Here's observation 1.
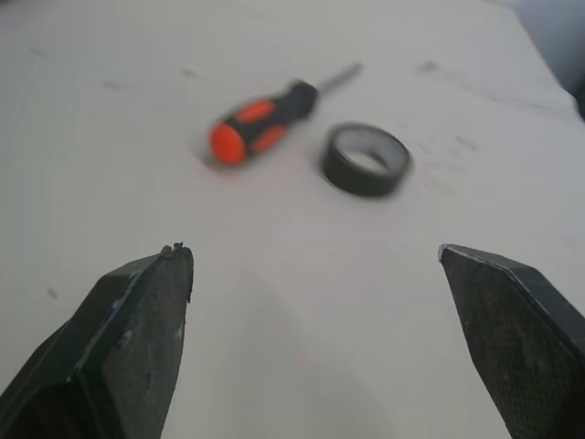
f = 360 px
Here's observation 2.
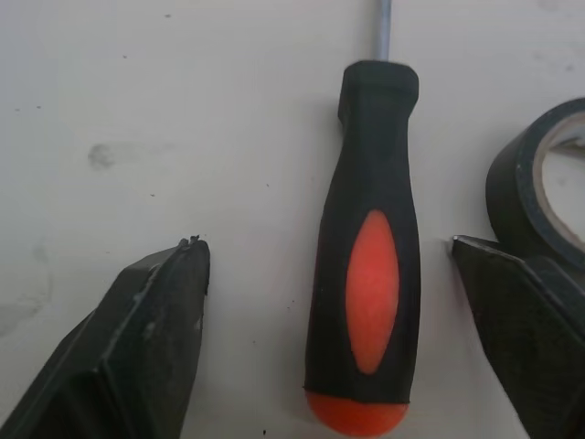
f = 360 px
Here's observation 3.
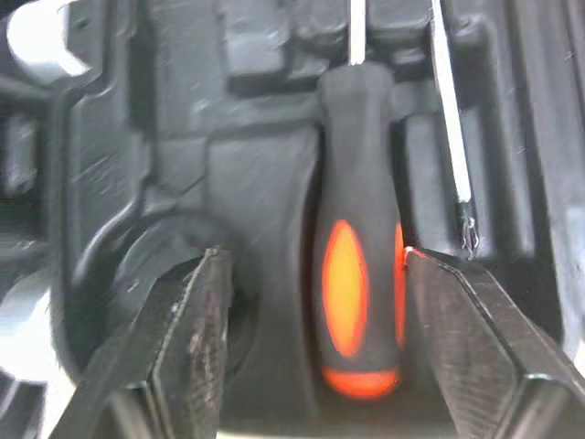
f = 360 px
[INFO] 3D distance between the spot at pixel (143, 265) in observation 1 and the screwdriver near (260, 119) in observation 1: 134 mm
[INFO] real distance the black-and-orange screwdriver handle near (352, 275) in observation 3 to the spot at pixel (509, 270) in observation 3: 43 mm
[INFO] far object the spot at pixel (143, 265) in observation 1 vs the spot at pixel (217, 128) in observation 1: the spot at pixel (217, 128) in observation 1
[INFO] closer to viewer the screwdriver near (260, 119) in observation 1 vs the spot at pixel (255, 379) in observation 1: the spot at pixel (255, 379) in observation 1
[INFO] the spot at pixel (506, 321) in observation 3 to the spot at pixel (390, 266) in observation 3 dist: 31 mm
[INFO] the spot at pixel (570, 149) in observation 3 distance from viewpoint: 89 mm
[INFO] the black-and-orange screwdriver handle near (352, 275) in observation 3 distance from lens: 88 mm
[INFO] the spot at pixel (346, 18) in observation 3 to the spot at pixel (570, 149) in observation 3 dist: 72 mm
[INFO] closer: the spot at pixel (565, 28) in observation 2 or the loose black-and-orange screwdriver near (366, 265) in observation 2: the loose black-and-orange screwdriver near (366, 265) in observation 2
